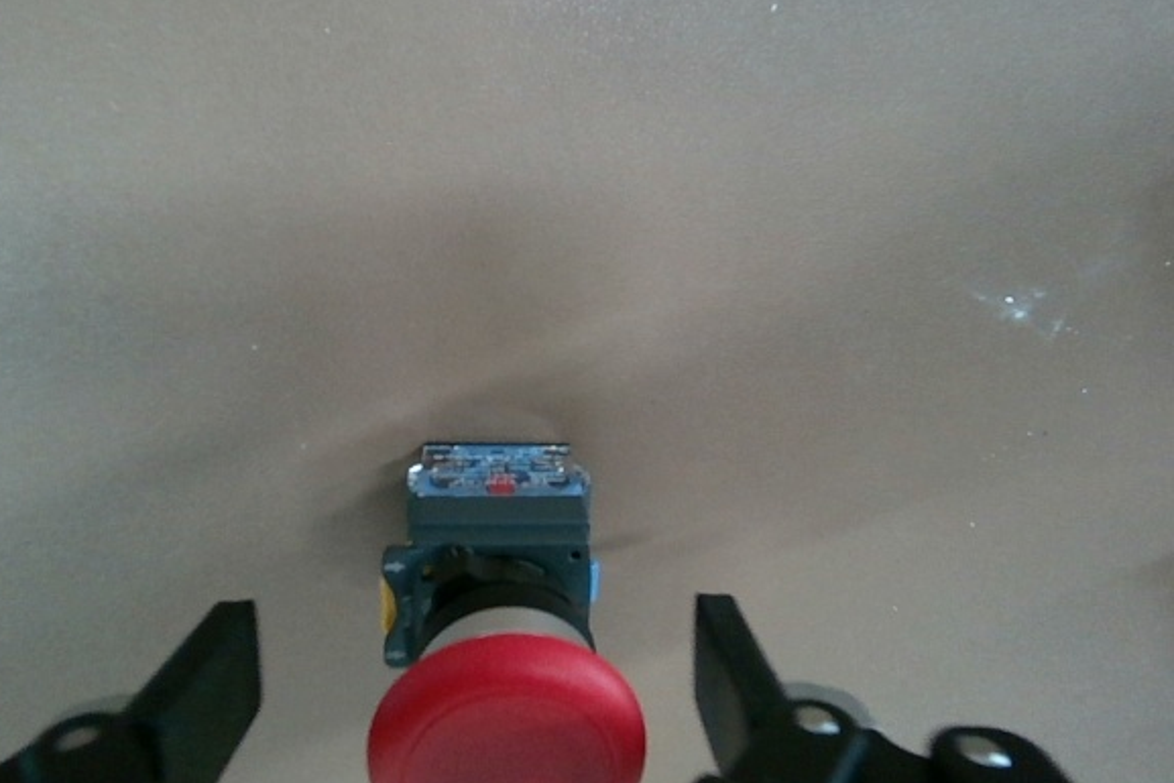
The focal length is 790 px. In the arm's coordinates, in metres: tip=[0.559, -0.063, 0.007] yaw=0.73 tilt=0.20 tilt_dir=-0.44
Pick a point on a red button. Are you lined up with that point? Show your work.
Red button: at (505, 723)
Going straight down, the gripper lands at: (478, 573)
Error right in the picture ≈ 0.003 m
Error up in the picture ≈ 0.026 m, after correcting for the viewing angle (in raw pixels, the point is below the landing spot)
Picture right, in the arm's axes = (cos(yaw), sin(yaw)) = (cos(0.73), sin(0.73)) = (0.745, 0.667)
Picture up, in the arm's axes = (-sin(yaw), cos(yaw)) = (-0.667, 0.745)
Move = error right × picture right + error up × picture up = 0.003 × (0.745, 0.667) + 0.026 × (-0.667, 0.745) = (-0.015, 0.021) m
New position = tip + move = (0.559, -0.063) + (-0.015, 0.021) = (0.544, -0.042) m
Distance to move = √((-0.015)² + 0.021²) = 0.026 m
Lined up (within 0.02 m)? 0.026 ≥ 0.02, so no
